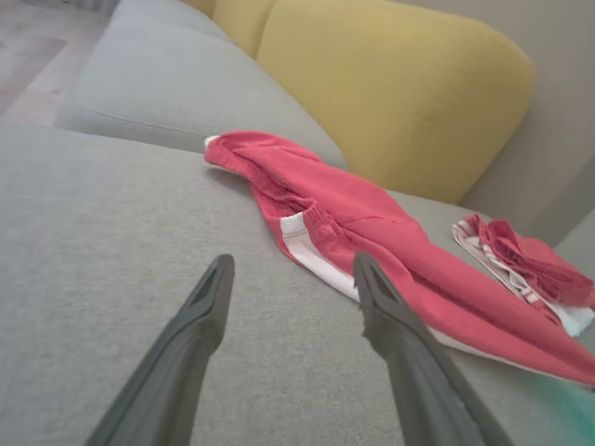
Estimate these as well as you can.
> How far is the garment located at column 365, row 242 from where the picture was taken? A rough figure will do. Say it as you would aloud.
Ten inches.
> How far is the yellow back cushion located at column 390, row 80 from where the picture was taken? A rough figure will do. Say it as you would aloud.
Twenty-seven inches.
> How far is the spot at column 249, row 75 from where the picture was taken? A rough figure will do. Say it as you would aloud.
Thirty-five inches.
> How far is the spot at column 518, row 257 from where the picture was taken? A rough figure will do. Say it as you would aloud.
Fourteen inches.
> How far is the spot at column 373, row 125 from where the picture was taken? A rough figure will do. Say it as you would aloud.
Twenty-eight inches.
> How far is the spot at column 270, row 230 from where the picture was taken? A rough figure will do. Say it as you would aloud.
Eleven inches.
